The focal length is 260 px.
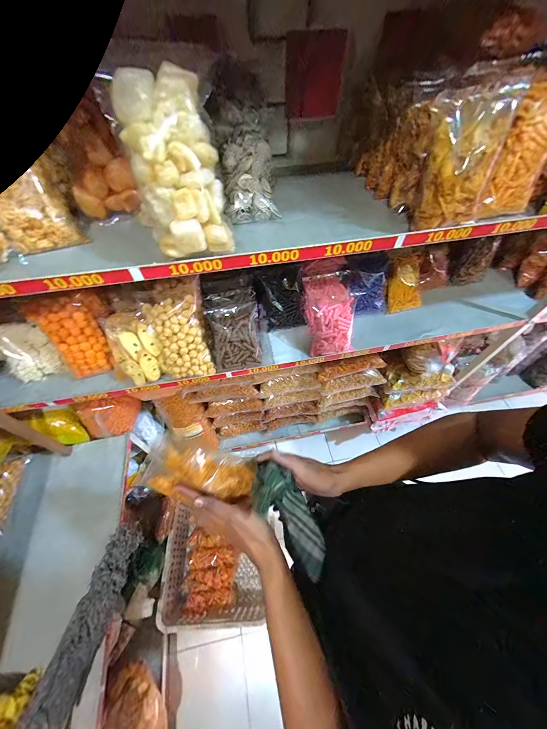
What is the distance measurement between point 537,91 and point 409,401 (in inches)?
37.96

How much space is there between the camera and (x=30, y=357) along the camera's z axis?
2.248 ft

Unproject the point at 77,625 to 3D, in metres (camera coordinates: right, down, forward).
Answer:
(-0.458, 0.610, 0.607)

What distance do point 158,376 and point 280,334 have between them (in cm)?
37.5

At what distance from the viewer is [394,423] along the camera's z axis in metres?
1.246

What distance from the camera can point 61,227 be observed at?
46.2cm

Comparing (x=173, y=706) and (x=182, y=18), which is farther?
(x=173, y=706)

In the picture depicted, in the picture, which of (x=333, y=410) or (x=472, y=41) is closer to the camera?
(x=472, y=41)

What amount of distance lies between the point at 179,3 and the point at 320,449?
159.4 centimetres

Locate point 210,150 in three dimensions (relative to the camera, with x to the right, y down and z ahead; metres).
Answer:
(-0.090, -0.309, 0.376)

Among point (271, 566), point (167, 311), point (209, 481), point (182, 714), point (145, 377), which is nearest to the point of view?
point (271, 566)

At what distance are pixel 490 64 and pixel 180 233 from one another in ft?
1.700

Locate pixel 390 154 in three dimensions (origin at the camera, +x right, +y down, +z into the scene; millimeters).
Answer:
(235, -422, 522)

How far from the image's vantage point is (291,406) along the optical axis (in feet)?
3.899

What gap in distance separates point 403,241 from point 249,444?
1159 millimetres

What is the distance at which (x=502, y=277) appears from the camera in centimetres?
92.5

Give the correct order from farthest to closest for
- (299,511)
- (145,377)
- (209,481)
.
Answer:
(145,377), (299,511), (209,481)

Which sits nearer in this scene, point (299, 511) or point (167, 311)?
point (299, 511)

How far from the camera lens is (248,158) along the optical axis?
0.488 metres

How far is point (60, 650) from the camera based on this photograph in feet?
1.899

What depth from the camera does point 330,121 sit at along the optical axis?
63.3 cm

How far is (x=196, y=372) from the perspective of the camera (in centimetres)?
70.8

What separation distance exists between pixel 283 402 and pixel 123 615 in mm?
884
